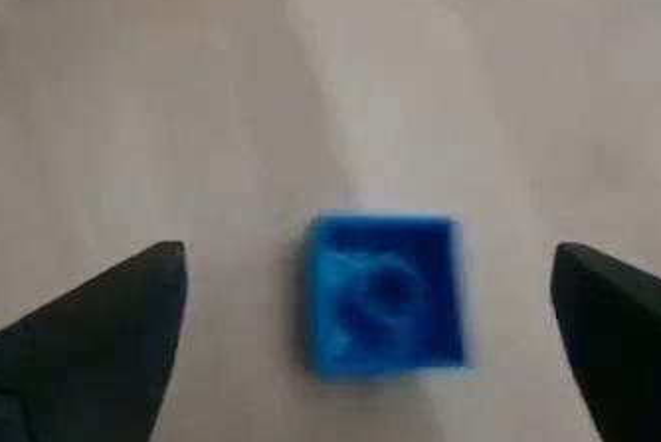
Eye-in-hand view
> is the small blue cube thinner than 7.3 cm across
yes
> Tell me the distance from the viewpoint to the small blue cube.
13.6 cm
